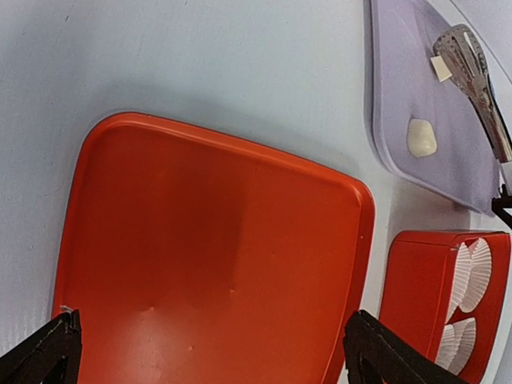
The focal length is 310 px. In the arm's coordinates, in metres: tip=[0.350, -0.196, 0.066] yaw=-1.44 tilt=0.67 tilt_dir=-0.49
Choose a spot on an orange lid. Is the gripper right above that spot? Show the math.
Orange lid: pixel (215, 251)
Where the gripper would land: (164, 291)
Error right in the picture ≈ 0.028 m
Error up in the picture ≈ 0.019 m
Picture right, in the arm's axes = (cos(yaw), sin(yaw)) = (cos(-1.44), sin(-1.44)) = (0.130, -0.991)
Picture up, in the arm's axes = (-sin(yaw), cos(yaw)) = (0.991, 0.130)
Move = error right × picture right + error up × picture up = 0.028 × (0.130, -0.991) + 0.019 × (0.991, 0.130) = (0.022, -0.025) m
Goal = tip + move = (0.350, -0.196) + (0.022, -0.025) = (0.372, -0.221) m
Length of the move = √(0.022² + (-0.025)²) = 0.033 m
Lined up (within 0.02 m)? 0.033 ≥ 0.02, so no
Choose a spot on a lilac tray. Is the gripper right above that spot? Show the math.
Lilac tray: pixel (461, 172)
Where the gripper would land: (164, 291)
Error right in the picture ≈ 0.323 m
Error up in the picture ≈ 0.071 m
Picture right, in the arm's axes = (cos(yaw), sin(yaw)) = (cos(-1.44), sin(-1.44)) = (0.130, -0.991)
Picture up, in the arm's axes = (-sin(yaw), cos(yaw)) = (0.991, 0.130)
Move = error right × picture right + error up × picture up = 0.323 × (0.130, -0.991) + 0.071 × (0.991, 0.130) = (0.112, -0.311) m
Goal = tip + move = (0.350, -0.196) + (0.112, -0.311) = (0.462, -0.507) m
Length of the move = √(0.112² + (-0.311)²) = 0.331 m
Lined up (within 0.02 m)? 0.331 ≥ 0.02, so no
